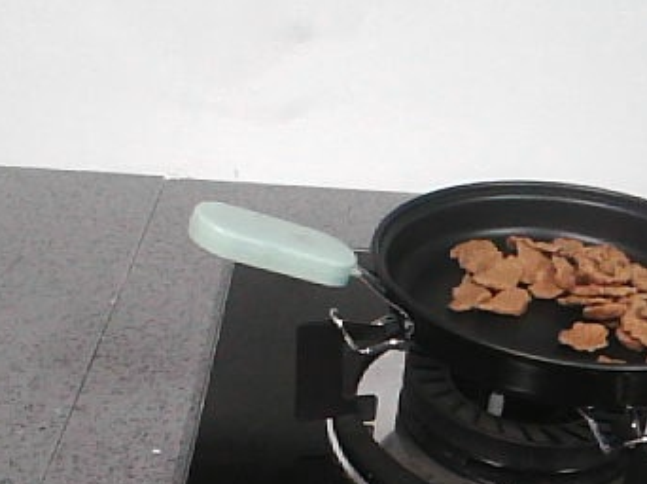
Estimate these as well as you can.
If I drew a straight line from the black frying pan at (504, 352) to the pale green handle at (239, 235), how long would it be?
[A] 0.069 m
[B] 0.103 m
[B]

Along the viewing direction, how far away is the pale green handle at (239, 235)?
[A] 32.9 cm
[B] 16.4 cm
[A]

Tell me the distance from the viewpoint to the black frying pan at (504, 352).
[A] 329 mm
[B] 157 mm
[A]

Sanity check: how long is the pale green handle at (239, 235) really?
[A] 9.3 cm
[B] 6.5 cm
[B]

